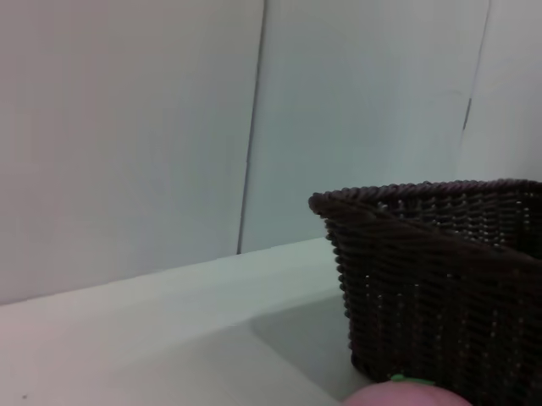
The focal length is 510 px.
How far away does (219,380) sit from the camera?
0.391 m

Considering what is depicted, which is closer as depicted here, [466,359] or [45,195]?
[466,359]

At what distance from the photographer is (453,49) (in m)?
0.731

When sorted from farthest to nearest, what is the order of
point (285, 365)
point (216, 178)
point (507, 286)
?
point (216, 178), point (285, 365), point (507, 286)

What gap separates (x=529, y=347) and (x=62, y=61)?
1.272 feet

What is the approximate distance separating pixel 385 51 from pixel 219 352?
16.64 inches

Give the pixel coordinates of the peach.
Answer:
(406, 394)

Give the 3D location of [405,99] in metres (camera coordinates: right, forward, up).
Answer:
(0.189, 0.700, 0.143)

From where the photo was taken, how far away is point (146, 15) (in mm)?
443

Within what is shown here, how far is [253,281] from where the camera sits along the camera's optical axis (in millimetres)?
555

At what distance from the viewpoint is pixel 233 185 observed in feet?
1.850

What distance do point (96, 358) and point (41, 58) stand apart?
0.235m

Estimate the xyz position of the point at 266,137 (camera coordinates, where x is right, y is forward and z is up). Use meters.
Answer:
(0.001, 0.568, 0.075)

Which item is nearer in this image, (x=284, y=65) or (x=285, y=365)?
(x=285, y=365)

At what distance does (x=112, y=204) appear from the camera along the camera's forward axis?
479 millimetres

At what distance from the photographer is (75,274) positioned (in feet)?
1.576

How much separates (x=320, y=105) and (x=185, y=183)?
0.627ft

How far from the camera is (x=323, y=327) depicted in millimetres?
483
